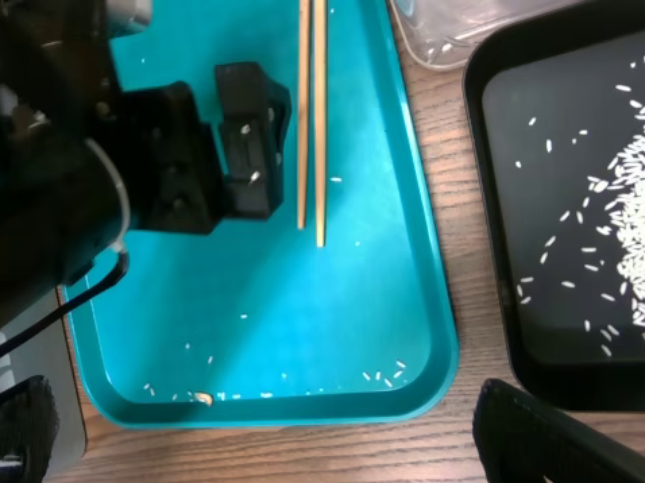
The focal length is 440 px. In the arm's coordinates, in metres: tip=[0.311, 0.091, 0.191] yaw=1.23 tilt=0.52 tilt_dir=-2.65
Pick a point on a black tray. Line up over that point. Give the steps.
Black tray: pixel (547, 68)
Where the gripper would land: (387, 273)
Error right in the image ~ 0.080 m
Error up in the image ~ 0.115 m
Image right, in the arm's axes = (cos(yaw), sin(yaw)) = (cos(1.23), sin(1.23)) = (0.334, 0.942)
Image up, in the arm's axes = (-sin(yaw), cos(yaw)) = (-0.942, 0.334)
Move = error right * image right + error up * image up = 0.080 * (0.334, 0.942) + 0.115 * (-0.942, 0.334) = (-0.082, 0.114) m
New position = tip + move = (0.311, 0.091) + (-0.082, 0.114) = (0.229, 0.205) m
Distance to move = sqrt((-0.082)**2 + 0.114**2) = 0.140 m
Already lined up (within 0.02 m)? 0.140 >= 0.02, so no
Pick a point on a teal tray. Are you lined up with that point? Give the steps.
Teal tray: pixel (250, 317)
Where the gripper would land: (387, 273)
Error right in the image ~ -0.095 m
Error up in the image ~ -0.039 m
Image right, in the arm's axes = (cos(yaw), sin(yaw)) = (cos(1.23), sin(1.23)) = (0.334, 0.942)
Image up, in the arm's axes = (-sin(yaw), cos(yaw)) = (-0.942, 0.334)
Move = error right * image right + error up * image up = -0.095 * (0.334, 0.942) + (-0.039) * (-0.942, 0.334) = (0.005, -0.103) m
New position = tip + move = (0.311, 0.091) + (0.005, -0.103) = (0.316, -0.012) m
Distance to move = sqrt(0.005**2 + (-0.103)**2) = 0.103 m
Lined up (within 0.02 m)? 0.103 >= 0.02, so no
